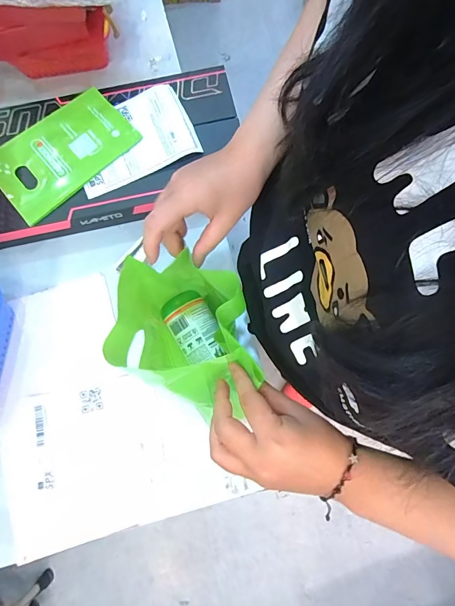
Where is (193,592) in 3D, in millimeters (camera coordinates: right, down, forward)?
(-102, 898, 1228)

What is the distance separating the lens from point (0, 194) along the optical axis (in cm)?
59.8

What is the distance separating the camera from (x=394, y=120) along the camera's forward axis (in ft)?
0.563

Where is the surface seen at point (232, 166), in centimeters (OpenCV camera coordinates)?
(0.5, -12.9, 32.7)

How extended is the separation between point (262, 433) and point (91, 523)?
1.264 feet

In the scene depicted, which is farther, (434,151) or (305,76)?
(305,76)

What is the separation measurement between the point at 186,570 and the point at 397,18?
4.848 ft

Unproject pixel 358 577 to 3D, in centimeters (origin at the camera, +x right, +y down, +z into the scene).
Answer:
(40.8, 83.5, 118.0)

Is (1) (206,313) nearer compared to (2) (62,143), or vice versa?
(1) (206,313)

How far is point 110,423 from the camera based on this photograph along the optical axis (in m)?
0.573

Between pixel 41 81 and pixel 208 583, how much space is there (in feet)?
4.770

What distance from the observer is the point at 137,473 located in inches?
21.75

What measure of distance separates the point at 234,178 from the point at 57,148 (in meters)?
0.425

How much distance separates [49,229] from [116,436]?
349 millimetres

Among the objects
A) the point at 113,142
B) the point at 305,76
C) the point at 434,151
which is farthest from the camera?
the point at 113,142

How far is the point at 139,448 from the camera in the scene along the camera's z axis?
559mm

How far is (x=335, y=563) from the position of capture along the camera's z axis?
1196 mm

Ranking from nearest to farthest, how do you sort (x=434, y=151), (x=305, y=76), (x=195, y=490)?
(x=434, y=151) → (x=305, y=76) → (x=195, y=490)

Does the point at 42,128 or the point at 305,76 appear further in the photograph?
the point at 42,128

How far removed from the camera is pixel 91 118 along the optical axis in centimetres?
61.0

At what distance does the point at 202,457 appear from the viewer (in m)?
0.545

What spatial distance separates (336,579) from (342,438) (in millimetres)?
1154

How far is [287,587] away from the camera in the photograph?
1.196 metres
